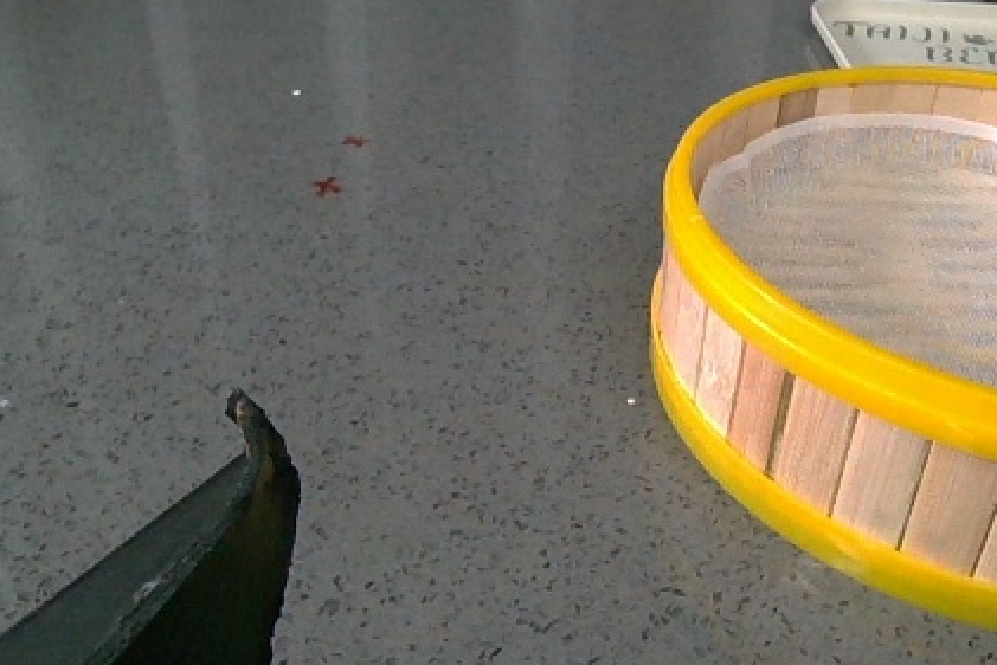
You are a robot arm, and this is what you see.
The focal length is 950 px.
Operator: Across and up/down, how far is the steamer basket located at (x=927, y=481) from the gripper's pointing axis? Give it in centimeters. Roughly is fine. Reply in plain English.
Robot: Shift 7 cm to the right and 8 cm down.
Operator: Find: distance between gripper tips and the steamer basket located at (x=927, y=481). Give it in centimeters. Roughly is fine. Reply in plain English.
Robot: Distance is 14 cm.
